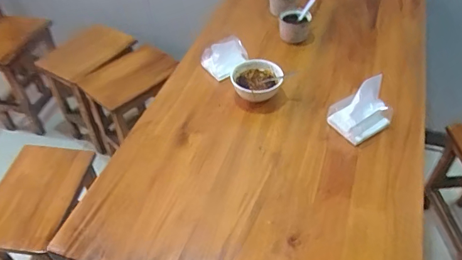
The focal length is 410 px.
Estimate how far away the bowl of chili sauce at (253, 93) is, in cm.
92.3
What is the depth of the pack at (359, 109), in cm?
84.0
